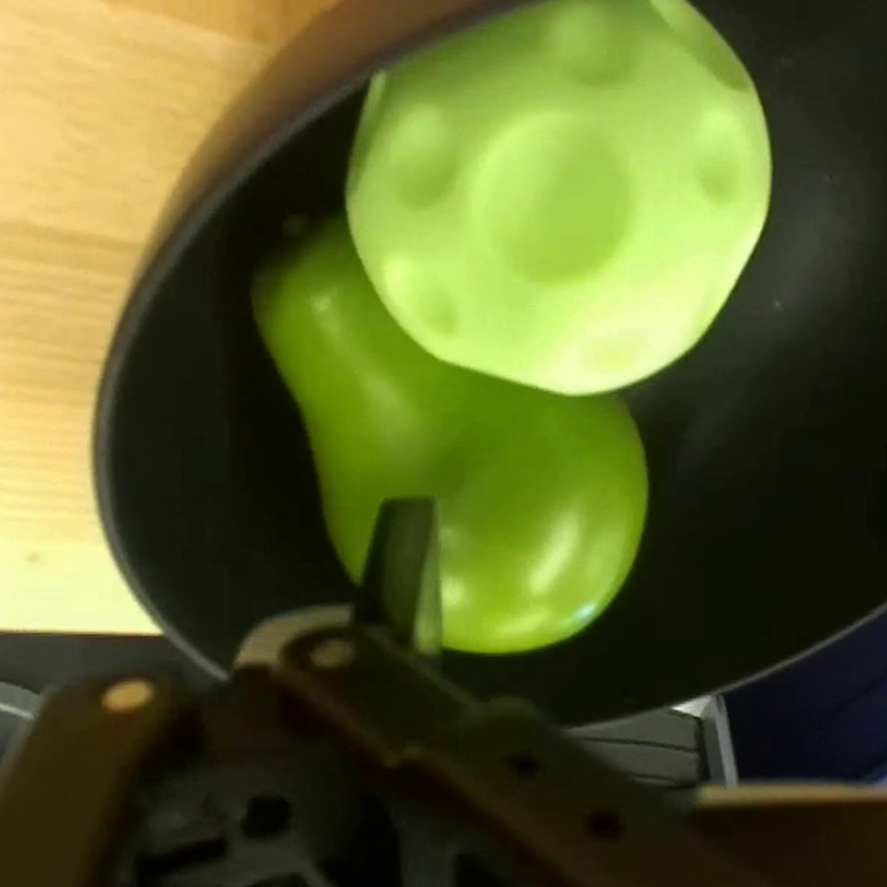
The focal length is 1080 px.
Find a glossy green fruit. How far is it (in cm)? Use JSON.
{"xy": [515, 521], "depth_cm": 19.8}
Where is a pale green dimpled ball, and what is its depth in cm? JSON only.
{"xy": [560, 195], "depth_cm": 15.2}
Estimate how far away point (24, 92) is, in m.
0.178
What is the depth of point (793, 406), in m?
0.248
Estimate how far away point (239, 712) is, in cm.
11.0
